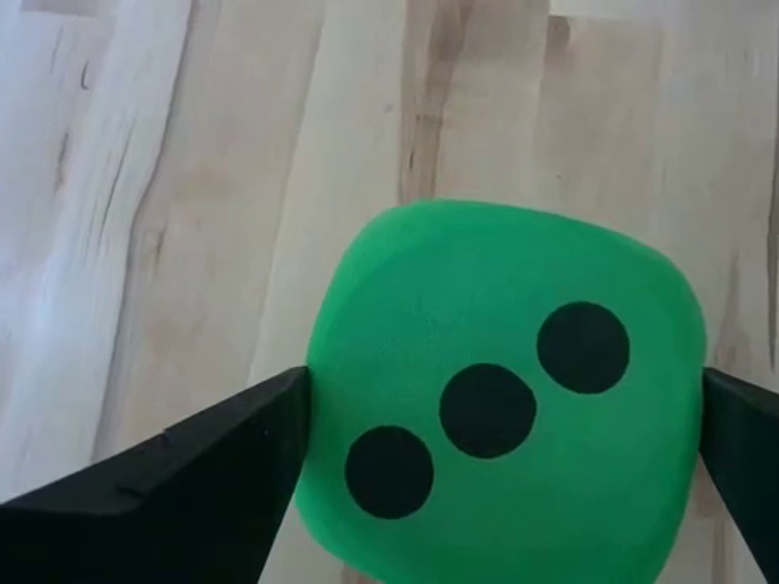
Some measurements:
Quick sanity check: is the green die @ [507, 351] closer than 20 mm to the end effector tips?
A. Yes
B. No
A. Yes
